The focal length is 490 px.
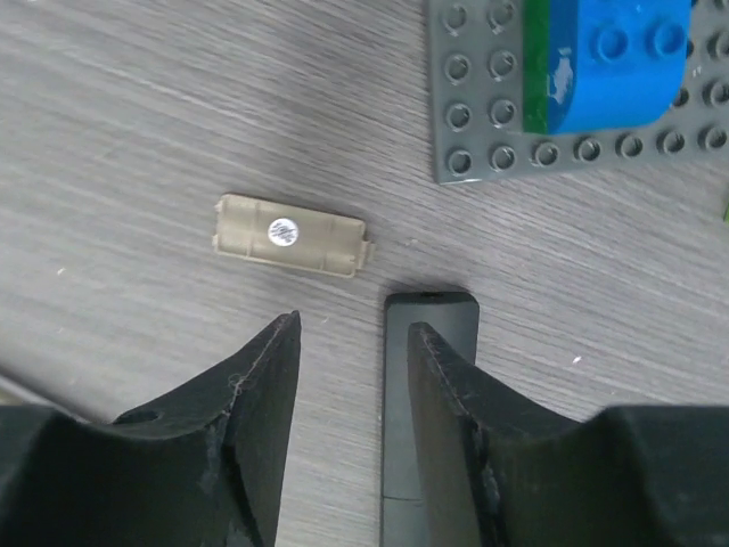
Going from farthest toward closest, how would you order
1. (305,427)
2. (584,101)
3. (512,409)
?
(305,427)
(584,101)
(512,409)

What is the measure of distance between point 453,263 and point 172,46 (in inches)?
5.24

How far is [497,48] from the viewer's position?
17.1 cm

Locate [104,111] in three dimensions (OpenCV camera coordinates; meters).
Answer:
(-0.095, -0.059, 0.177)

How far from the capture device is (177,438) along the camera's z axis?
0.055 metres

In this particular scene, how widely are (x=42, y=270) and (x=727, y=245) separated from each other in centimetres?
28.3

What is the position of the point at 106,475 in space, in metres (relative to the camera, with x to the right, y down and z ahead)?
(-0.024, 0.019, 0.045)

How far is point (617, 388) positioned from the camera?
0.225 meters

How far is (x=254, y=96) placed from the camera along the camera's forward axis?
0.589ft

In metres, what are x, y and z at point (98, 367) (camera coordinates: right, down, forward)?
(-0.112, 0.040, 0.206)

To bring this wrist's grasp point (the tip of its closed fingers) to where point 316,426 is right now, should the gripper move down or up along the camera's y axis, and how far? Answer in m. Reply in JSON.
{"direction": "down", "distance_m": 0.052}

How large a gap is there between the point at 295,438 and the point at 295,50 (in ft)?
0.529

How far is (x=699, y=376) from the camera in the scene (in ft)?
0.744

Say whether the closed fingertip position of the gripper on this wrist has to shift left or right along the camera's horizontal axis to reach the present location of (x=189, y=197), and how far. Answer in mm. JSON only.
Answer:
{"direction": "left", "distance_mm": 63}

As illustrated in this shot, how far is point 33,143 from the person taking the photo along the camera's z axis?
7.04 inches

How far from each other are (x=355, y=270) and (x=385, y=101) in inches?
2.59

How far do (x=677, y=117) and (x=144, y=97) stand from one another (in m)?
0.196

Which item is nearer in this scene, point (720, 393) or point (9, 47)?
point (9, 47)

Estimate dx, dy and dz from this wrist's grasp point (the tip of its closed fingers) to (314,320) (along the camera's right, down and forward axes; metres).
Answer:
(-0.017, 0.002, 0.057)

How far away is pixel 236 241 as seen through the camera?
0.193 meters

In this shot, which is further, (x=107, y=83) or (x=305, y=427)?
(x=305, y=427)

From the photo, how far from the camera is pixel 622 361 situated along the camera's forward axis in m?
0.222

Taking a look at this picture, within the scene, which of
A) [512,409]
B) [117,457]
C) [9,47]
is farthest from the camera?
[9,47]

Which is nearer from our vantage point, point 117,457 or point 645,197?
point 117,457

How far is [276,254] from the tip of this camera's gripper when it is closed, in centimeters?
6.1

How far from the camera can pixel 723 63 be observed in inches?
6.99

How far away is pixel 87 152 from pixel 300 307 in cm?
9.9
